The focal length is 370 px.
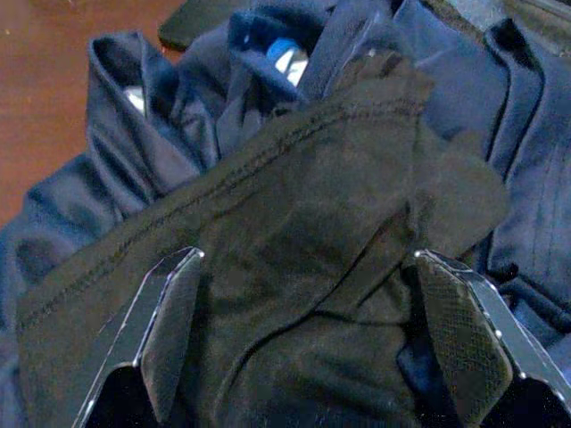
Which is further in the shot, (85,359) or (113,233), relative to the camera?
(113,233)

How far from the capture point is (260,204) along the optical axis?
4.52 inches

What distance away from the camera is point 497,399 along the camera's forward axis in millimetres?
66

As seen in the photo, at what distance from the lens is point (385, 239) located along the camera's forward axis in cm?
10.9

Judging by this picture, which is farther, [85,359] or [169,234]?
[169,234]

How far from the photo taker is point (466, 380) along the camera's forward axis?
76 millimetres

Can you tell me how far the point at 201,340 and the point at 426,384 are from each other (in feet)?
0.208

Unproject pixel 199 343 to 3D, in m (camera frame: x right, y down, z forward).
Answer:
(-0.026, 0.038, 0.106)

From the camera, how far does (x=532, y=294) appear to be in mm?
120

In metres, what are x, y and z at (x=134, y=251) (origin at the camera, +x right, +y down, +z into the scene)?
(-0.049, 0.012, 0.117)

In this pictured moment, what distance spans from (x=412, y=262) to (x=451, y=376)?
0.033m

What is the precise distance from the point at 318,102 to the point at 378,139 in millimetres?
22

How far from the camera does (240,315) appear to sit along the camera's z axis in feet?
0.357

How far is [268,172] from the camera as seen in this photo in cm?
11.4

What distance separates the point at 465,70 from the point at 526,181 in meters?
0.051

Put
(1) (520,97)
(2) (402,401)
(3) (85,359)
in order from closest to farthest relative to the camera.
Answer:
1. (3) (85,359)
2. (2) (402,401)
3. (1) (520,97)

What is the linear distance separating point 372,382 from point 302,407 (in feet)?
0.067

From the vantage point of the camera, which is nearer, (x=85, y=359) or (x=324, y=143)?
(x=85, y=359)

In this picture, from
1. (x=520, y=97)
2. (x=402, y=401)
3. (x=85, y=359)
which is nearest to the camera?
(x=85, y=359)

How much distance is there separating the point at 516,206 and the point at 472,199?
0.022m

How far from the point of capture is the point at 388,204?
0.355 ft

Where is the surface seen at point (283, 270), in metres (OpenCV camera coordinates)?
(-0.002, 0.017, 0.110)

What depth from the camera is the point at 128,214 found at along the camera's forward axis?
0.133 metres
